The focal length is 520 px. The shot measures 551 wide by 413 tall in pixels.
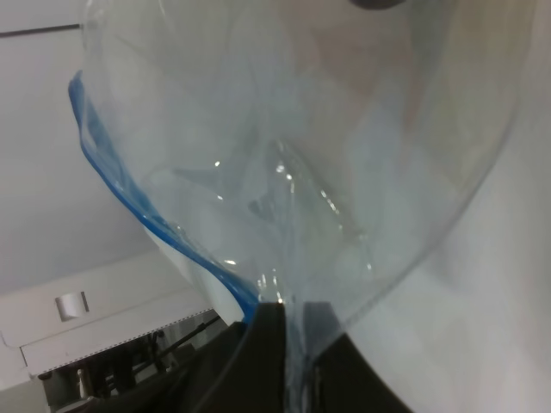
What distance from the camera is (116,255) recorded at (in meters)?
0.997

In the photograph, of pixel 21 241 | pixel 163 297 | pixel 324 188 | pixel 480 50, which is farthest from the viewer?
pixel 163 297

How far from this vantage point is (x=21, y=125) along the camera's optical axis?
2.587ft

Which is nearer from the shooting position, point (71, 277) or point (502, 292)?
point (502, 292)

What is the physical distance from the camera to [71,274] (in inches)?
38.38

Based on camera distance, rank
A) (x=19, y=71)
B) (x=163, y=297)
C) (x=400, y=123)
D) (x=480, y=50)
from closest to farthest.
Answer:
(x=480, y=50)
(x=400, y=123)
(x=19, y=71)
(x=163, y=297)

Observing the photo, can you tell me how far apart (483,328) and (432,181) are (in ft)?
0.240

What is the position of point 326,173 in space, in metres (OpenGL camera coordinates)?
(0.031, 0.021, -0.300)

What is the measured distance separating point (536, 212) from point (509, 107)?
0.042 metres

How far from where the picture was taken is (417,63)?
0.235m

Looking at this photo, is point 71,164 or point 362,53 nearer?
point 362,53

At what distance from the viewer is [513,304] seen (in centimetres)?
22.7

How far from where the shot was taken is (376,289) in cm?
30.3

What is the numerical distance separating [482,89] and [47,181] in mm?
793

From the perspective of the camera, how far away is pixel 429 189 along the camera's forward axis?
0.244 m

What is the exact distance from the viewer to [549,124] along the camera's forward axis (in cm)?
18.9

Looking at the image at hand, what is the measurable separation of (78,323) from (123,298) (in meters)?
0.106

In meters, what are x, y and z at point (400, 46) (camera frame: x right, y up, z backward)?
(0.059, 0.076, -0.241)

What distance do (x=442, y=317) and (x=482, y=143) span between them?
9.9cm

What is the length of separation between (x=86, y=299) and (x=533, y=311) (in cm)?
102.5

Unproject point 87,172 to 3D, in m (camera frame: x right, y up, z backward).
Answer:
(-0.320, 0.064, -0.898)

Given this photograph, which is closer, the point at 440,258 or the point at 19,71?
the point at 440,258

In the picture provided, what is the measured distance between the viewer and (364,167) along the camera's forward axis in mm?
277
